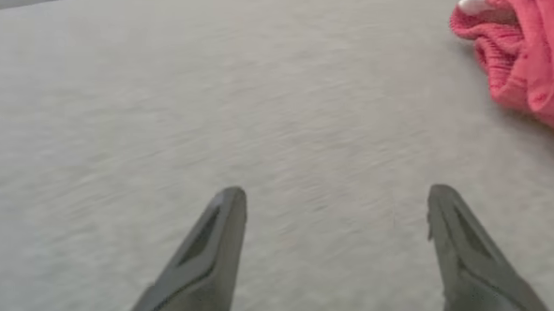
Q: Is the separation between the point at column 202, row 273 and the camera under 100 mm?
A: Yes.
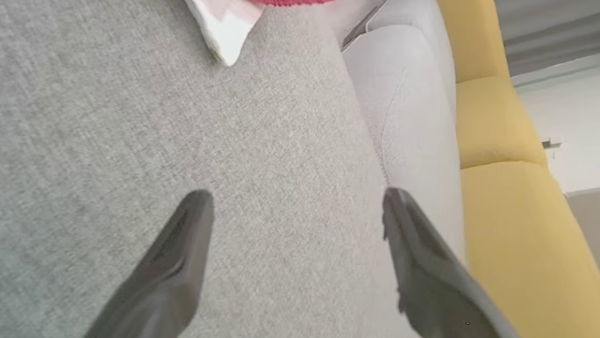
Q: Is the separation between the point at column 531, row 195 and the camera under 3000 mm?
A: Yes.
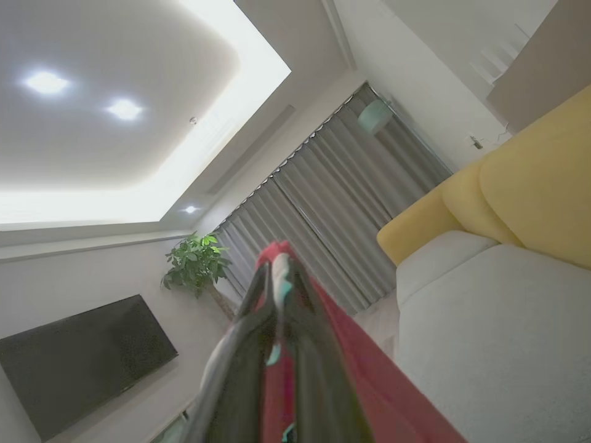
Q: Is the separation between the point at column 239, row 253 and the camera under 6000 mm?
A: Yes.
